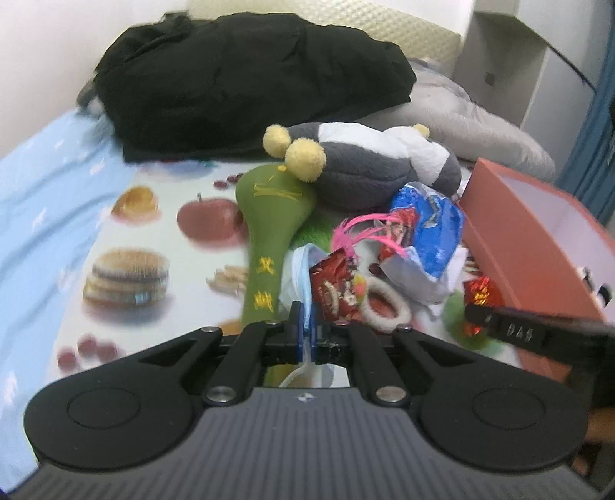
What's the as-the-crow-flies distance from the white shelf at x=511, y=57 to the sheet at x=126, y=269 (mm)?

2487 mm

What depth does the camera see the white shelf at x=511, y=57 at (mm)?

1391 mm

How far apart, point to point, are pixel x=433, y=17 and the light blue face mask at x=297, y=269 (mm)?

2196 mm

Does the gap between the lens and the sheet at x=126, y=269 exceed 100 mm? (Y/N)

Y

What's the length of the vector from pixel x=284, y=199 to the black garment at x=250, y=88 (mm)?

247 mm

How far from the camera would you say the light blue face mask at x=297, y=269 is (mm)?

166 mm

